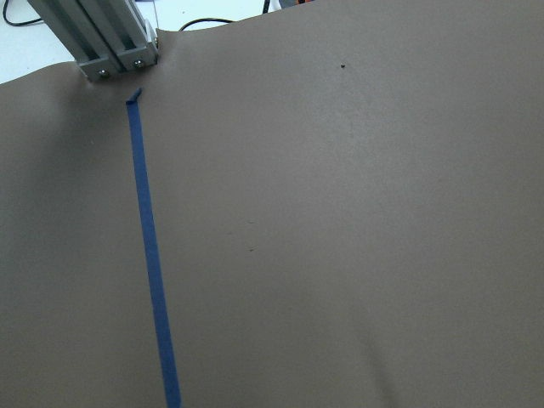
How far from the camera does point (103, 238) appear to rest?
0.31 metres

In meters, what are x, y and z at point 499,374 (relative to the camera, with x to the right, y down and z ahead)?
(0.145, 0.110, 0.250)

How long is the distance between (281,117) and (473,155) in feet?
0.50

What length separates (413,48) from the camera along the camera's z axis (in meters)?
0.34

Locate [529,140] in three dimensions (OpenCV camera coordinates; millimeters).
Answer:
(196, -48, 300)

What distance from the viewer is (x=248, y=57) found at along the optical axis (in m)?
0.35

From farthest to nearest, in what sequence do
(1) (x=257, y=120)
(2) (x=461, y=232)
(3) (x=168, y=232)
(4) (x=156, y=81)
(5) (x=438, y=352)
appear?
(4) (x=156, y=81)
(1) (x=257, y=120)
(3) (x=168, y=232)
(2) (x=461, y=232)
(5) (x=438, y=352)

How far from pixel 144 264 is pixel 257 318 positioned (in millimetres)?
95

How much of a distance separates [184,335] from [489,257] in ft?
0.72

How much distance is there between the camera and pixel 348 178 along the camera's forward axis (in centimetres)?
30.4

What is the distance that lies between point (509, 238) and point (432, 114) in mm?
111

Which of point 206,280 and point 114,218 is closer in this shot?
point 206,280

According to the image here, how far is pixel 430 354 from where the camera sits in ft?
0.85

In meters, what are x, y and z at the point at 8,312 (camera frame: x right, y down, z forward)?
(-0.198, 0.082, 0.294)

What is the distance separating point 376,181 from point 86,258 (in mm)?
231

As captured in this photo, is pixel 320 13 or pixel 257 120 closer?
pixel 257 120

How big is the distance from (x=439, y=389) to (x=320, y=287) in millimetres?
97

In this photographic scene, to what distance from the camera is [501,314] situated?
0.26 metres

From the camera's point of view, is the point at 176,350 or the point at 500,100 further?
the point at 500,100

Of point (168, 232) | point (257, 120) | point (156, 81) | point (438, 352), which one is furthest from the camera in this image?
point (156, 81)

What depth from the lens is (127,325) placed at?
0.926 ft

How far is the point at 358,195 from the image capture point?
0.30 meters

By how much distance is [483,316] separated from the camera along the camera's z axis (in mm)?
263
